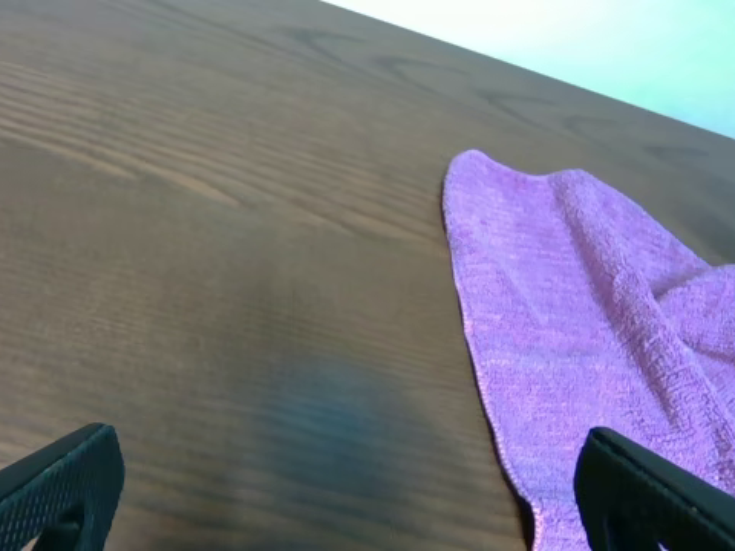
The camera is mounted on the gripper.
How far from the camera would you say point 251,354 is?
Roughly 242 mm from the viewpoint.
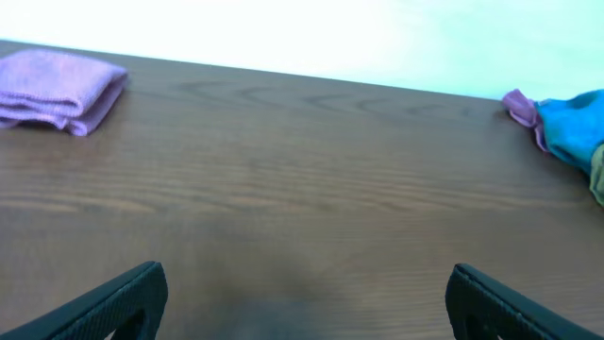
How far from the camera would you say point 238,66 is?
Roughly 591 mm from the viewpoint.
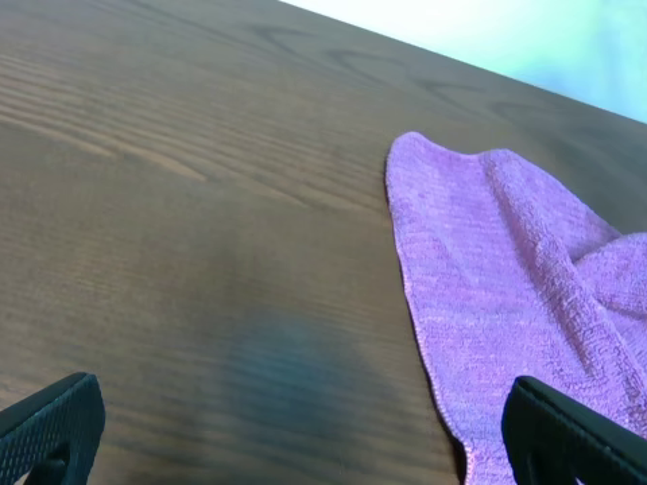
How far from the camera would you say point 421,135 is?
Roughly 417 mm from the viewpoint.
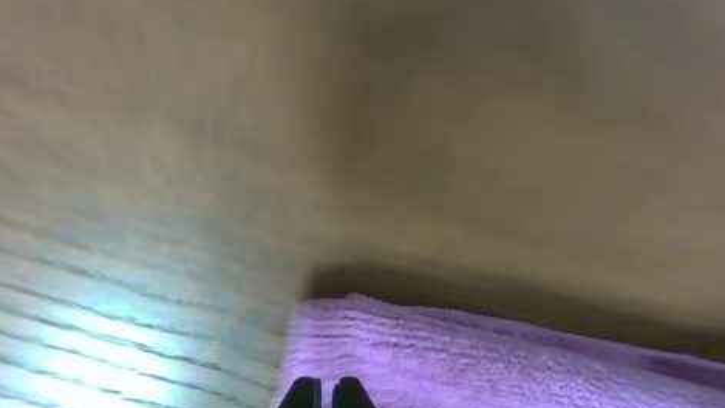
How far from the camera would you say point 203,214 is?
Roughly 192 mm from the viewpoint.
